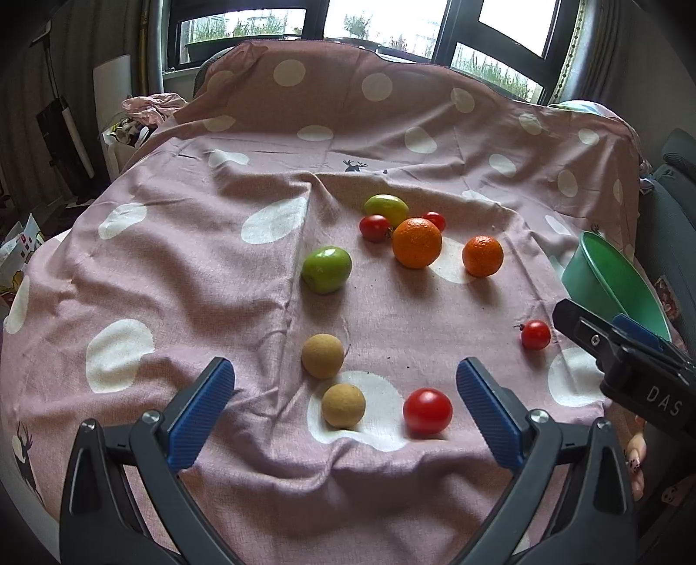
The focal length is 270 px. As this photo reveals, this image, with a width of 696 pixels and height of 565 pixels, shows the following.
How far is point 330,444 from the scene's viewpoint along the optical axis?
0.377 feet

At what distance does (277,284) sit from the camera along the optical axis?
0.167m

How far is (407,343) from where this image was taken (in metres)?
0.191

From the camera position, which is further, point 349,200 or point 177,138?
point 177,138

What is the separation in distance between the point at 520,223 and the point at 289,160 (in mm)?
332

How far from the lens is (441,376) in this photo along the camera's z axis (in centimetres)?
17.4

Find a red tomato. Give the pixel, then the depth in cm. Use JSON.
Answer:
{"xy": [427, 411], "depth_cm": 13.4}

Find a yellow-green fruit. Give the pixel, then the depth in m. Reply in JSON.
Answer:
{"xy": [386, 209], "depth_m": 0.261}

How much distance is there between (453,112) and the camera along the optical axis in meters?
0.454

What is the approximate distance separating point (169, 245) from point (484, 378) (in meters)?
0.244

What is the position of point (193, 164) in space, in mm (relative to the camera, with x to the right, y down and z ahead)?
(-226, -174, 311)

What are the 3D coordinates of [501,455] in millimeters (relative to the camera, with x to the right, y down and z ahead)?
(49, 56, 63)

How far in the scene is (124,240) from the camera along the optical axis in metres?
0.195

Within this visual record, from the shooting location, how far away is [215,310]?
16.2 centimetres

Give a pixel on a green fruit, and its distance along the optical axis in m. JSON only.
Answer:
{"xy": [326, 270], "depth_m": 0.191}

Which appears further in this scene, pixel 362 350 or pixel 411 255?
pixel 411 255

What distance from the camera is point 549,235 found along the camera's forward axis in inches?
13.44

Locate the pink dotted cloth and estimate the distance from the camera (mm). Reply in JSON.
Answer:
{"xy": [196, 270], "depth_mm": 181}

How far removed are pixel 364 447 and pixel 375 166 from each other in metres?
0.378

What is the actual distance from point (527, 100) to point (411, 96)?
119.2 centimetres

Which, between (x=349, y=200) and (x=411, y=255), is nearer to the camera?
(x=411, y=255)
